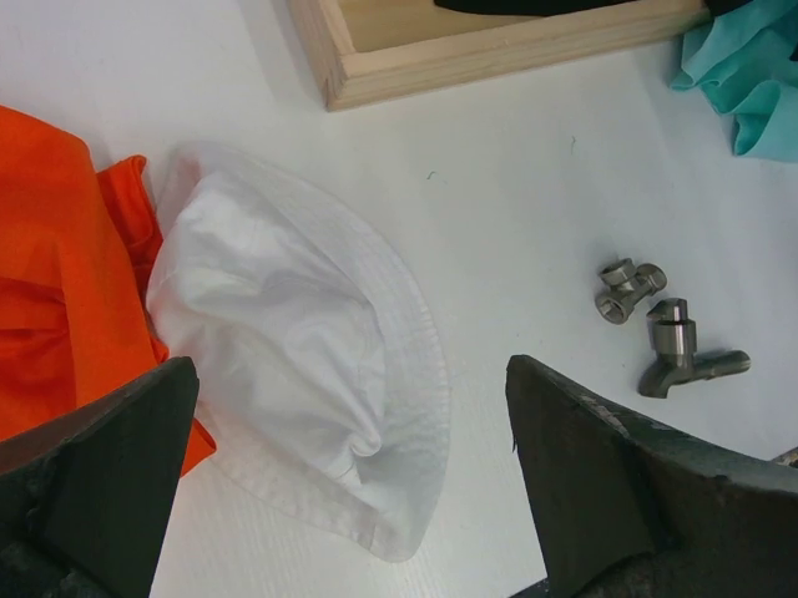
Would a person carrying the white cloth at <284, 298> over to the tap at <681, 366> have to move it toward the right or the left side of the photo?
Right.

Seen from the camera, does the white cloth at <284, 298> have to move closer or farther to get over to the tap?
Farther.

